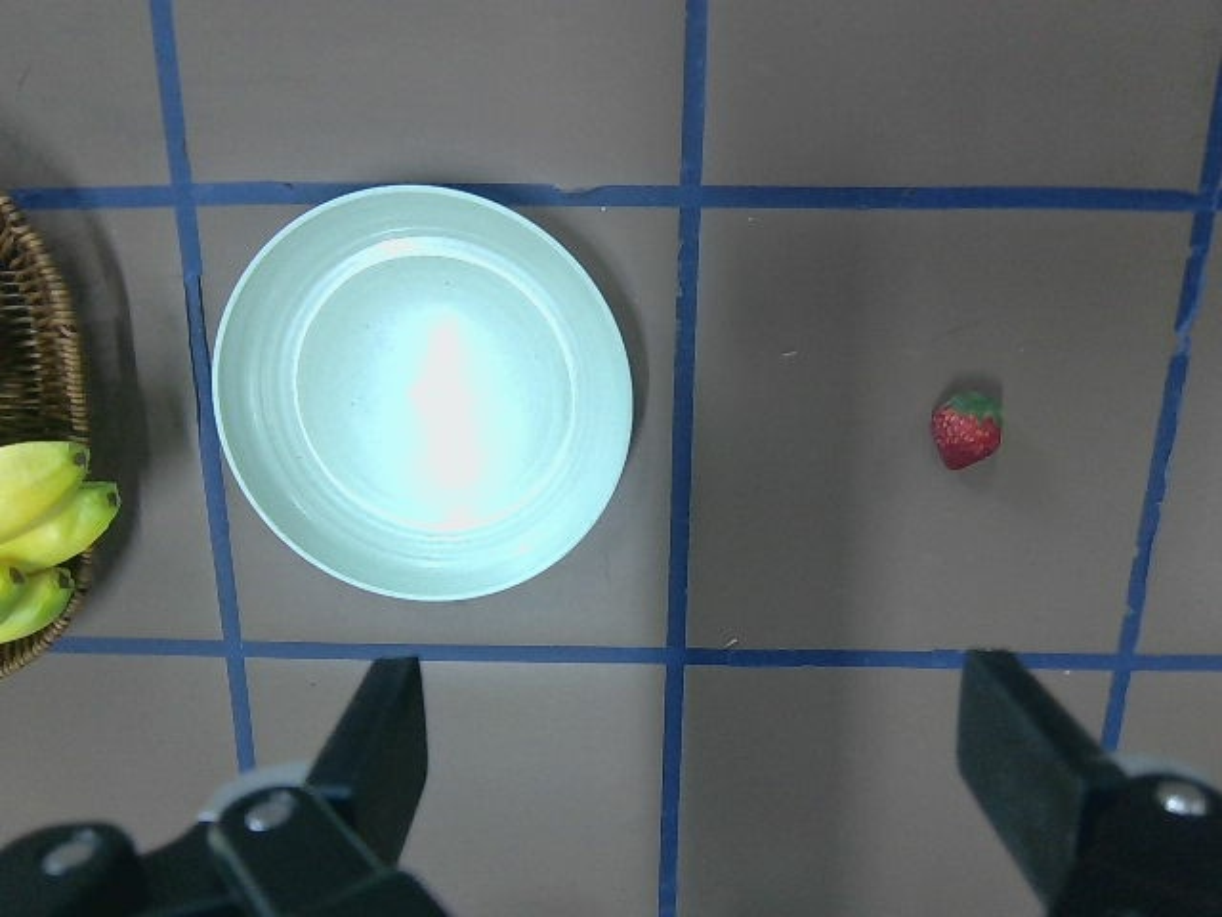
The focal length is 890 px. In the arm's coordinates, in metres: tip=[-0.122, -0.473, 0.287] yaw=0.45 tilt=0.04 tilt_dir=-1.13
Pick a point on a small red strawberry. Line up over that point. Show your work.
Small red strawberry: at (965, 428)
Spot straight below the gripper: (662, 391)
Gap right in the image ≈ 0.141 m
Gap up in the image ≈ -0.016 m
Image right, in the arm's axes = (cos(yaw), sin(yaw)) = (cos(0.45), sin(0.45)) = (0.900, 0.435)
Image up, in the arm's axes = (-sin(yaw), cos(yaw)) = (-0.435, 0.900)
Move = gap right * image right + gap up * image up = 0.141 * (0.900, 0.435) + (-0.016) * (-0.435, 0.900) = (0.134, 0.047) m
Goal = tip + move = (-0.122, -0.473) + (0.134, 0.047) = (0.012, -0.426) m
Length of the move = sqrt(0.134^2 + 0.047^2) = 0.142 m
Already lined up (within 0.02 m)? 0.142 >= 0.02, so no
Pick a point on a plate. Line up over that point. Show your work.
Plate: at (422, 381)
Spot straight below the gripper: (662, 391)
Gap right in the image ≈ -0.117 m
Gap up in the image ≈ 0.009 m
Image right, in the arm's axes = (cos(yaw), sin(yaw)) = (cos(0.45), sin(0.45)) = (0.900, 0.435)
Image up, in the arm's axes = (-sin(yaw), cos(yaw)) = (-0.435, 0.900)
Move = gap right * image right + gap up * image up = -0.117 * (0.900, 0.435) + 0.009 * (-0.435, 0.900) = (-0.109, -0.043) m
Goal = tip + move = (-0.122, -0.473) + (-0.109, -0.043) = (-0.231, -0.516) m
Length of the move = sqrt((-0.109)^2 + (-0.043)^2) = 0.117 m
Already lined up (within 0.02 m)? 0.117 >= 0.02, so no
